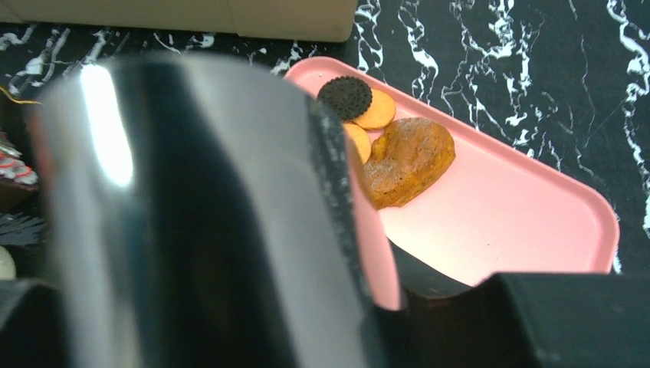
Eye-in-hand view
Edge to edge, the brown pastry at (414, 153) spans 8 centimetres.
From the pink tray at (507, 216) to the brown pastry at (414, 153) it is 10 centimetres.
